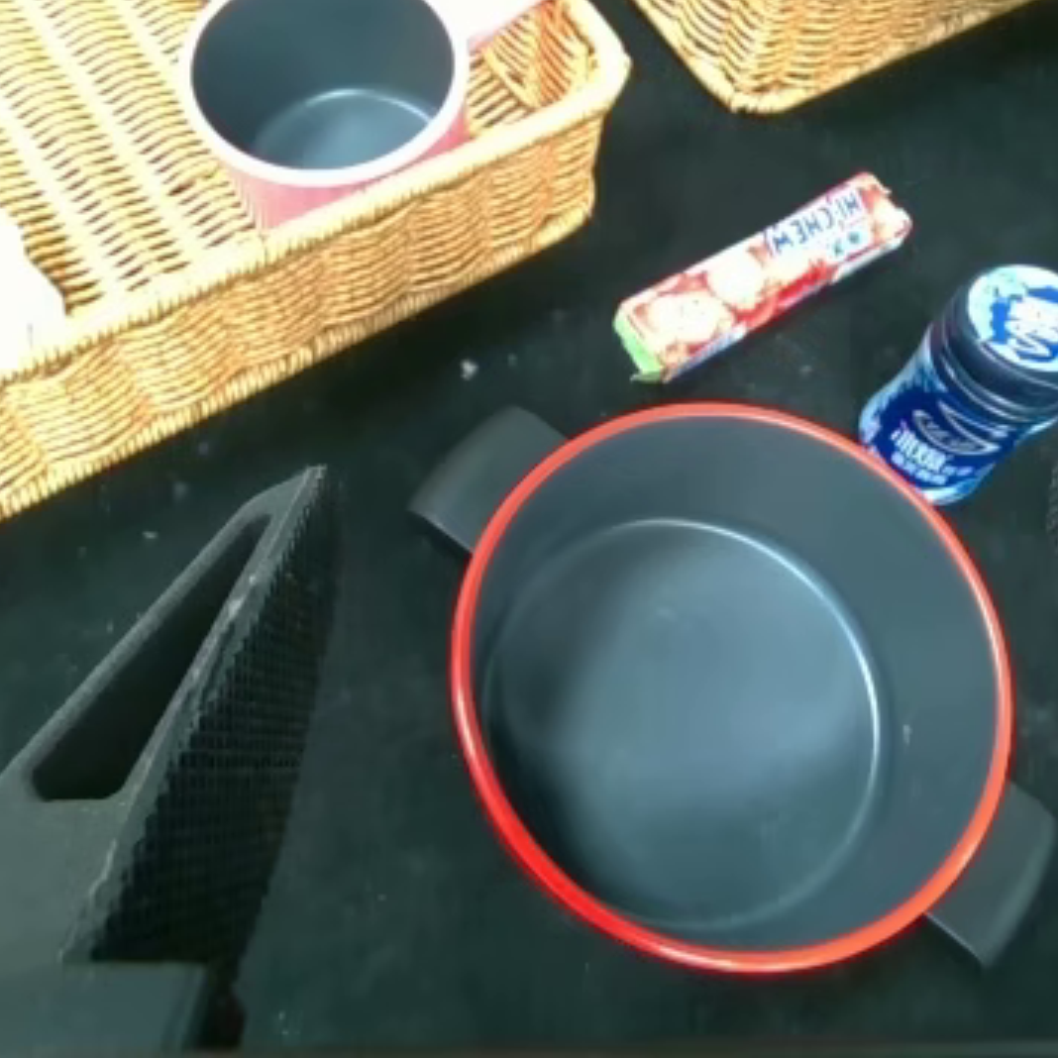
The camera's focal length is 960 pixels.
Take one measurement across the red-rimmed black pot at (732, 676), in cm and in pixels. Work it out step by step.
Actual size ≈ 14.3 cm
Opposite edges: (452, 699), (1008, 674)
Apparent size = √((1008 − 452)² + (699 − 674)²) = 557 px
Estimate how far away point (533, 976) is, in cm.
26.8
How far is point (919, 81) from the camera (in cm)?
43.2
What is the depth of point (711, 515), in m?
0.313
